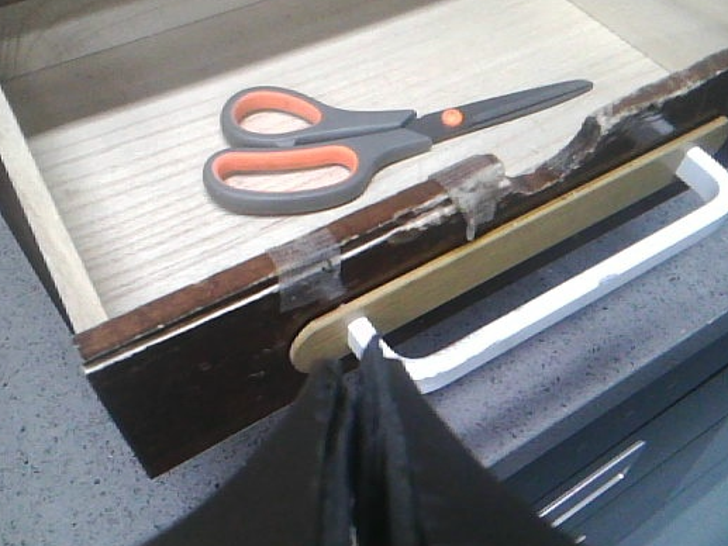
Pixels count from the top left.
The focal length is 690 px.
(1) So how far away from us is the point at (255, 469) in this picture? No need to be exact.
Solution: 8 centimeters.
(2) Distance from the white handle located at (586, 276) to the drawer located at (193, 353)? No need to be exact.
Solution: approx 13 centimeters
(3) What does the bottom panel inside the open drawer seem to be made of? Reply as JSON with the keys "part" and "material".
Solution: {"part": "drawer bottom", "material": "wood"}
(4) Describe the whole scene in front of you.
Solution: A worn wooden drawer with a dark brown front and a white handle rests on a speckled grey countertop, with a pair of grey and orange scissors lying inside it. The top edge of the drawer front is chipped and has pieces of clear tape on it. Dark gripper fingers show at the bottom of the view, and part of a dark cabinet with a metal handle is at the lower right.
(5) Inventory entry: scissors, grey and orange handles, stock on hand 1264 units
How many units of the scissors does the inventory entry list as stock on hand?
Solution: The entry lists 1264 units on hand.
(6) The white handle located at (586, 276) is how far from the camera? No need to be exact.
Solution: 24 centimeters, roughly.
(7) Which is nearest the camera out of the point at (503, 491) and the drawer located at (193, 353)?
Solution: The point at (503, 491), by the look of it.
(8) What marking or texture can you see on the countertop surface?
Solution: The grey countertop is covered in small dark speckles.
